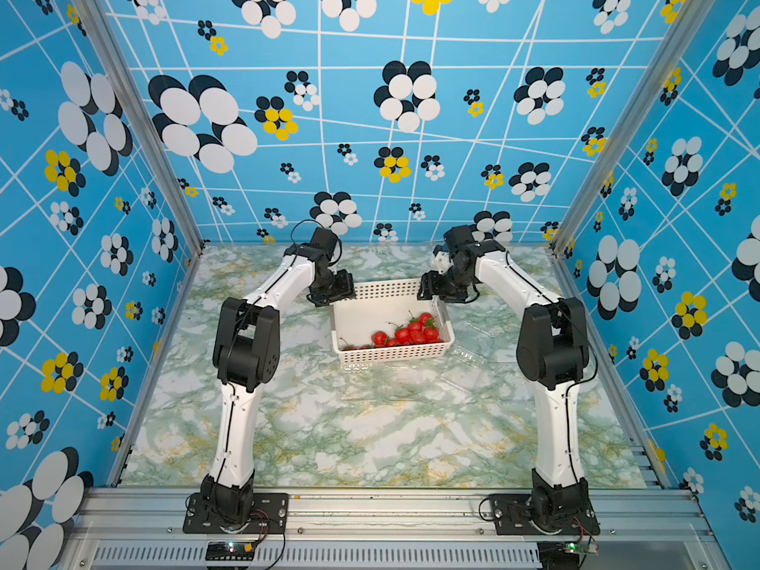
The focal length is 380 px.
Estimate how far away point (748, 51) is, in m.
0.663
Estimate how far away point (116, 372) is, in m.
0.872
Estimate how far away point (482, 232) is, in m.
1.240
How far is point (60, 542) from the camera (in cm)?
71.3
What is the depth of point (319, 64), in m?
0.854
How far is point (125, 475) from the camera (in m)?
0.807
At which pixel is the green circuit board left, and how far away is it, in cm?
(231, 550), 73.6 cm
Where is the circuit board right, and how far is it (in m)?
(555, 554), 0.715 m
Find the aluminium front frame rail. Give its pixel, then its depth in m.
(113, 528), 0.739 m
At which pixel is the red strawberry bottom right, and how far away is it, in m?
(431, 335), 0.985 m
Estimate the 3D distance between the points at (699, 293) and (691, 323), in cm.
6.4
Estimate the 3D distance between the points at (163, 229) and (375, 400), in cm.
75.3
